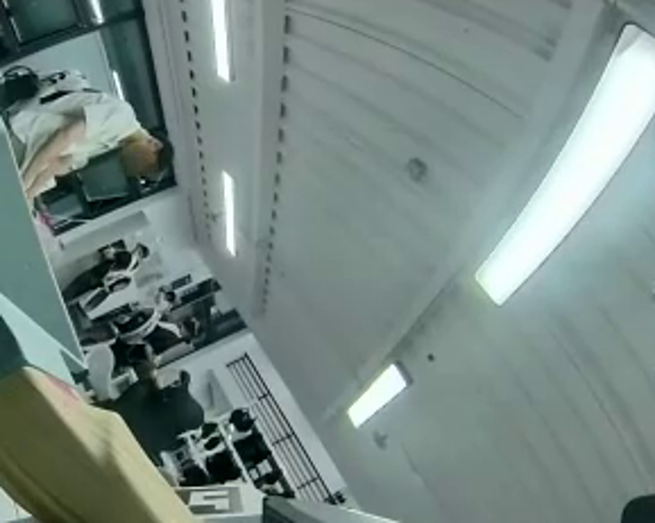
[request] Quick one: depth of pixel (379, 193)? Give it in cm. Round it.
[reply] ~287 cm.
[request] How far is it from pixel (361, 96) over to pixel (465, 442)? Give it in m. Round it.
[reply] ~2.98 m.
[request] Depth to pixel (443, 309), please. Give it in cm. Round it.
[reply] ~280 cm.
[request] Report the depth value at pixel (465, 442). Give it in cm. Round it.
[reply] ~305 cm.
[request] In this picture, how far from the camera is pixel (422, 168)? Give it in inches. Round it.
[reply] ~96 in.
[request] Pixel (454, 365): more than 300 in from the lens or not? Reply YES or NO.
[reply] NO.
